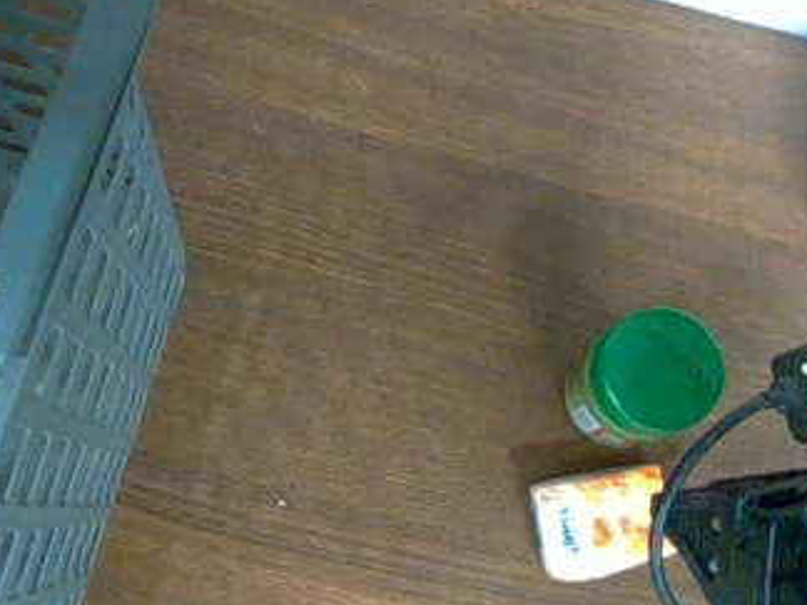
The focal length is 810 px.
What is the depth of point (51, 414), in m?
0.296
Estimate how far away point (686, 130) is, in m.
0.538
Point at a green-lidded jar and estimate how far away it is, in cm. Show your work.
Location: (646, 384)
Opposite edges: (606, 333), (685, 430)
Size in the image = sqrt((685 - 606)**2 + (430 - 333)**2) = 125 px
Physical size ~ 6.4 cm
Depth = focal length * physical size / size in the image = 810 * 6.4 / 125 = 41.5 cm
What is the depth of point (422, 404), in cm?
49.8
